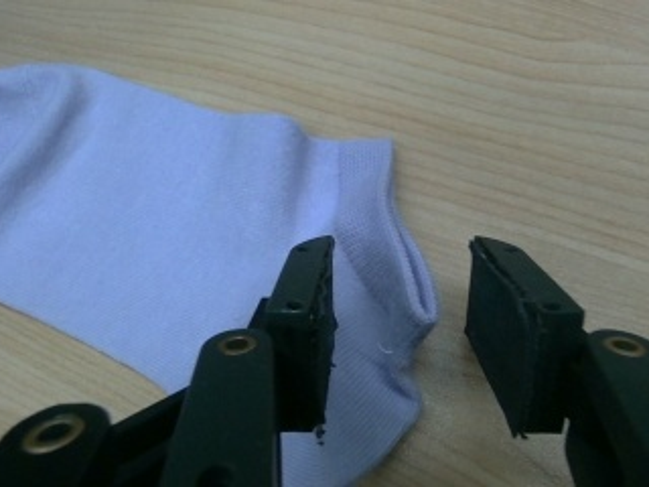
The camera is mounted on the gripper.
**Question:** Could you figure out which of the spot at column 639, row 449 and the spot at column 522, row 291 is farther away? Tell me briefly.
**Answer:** The farther one is the spot at column 522, row 291.

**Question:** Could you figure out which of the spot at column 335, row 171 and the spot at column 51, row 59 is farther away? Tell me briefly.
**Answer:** The farther one is the spot at column 51, row 59.

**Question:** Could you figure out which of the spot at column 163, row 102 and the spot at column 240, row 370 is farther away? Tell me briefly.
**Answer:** The farther one is the spot at column 163, row 102.

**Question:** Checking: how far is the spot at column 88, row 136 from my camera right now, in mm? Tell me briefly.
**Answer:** Looks like 151 mm.

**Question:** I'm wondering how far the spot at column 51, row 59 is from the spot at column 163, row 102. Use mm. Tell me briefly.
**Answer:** I'd say 56 mm.

